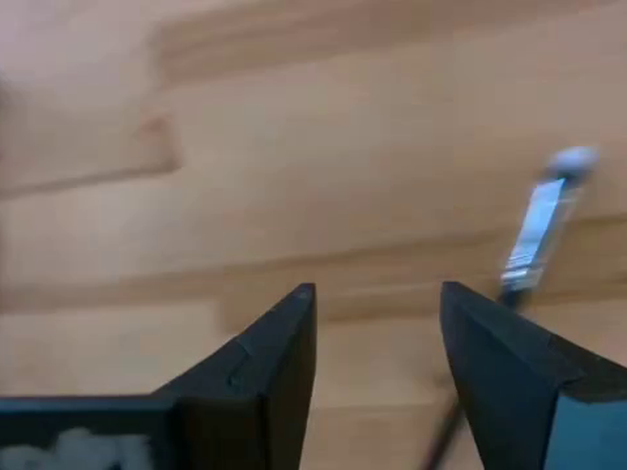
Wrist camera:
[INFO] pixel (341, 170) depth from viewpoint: 12.9 cm
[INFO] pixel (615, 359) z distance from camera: 12.4 cm
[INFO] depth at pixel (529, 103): 11.0 cm
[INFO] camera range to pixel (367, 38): 11.6 cm
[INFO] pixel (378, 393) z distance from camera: 14.9 cm
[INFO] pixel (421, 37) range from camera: 11.2 cm
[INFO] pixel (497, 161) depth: 11.6 cm
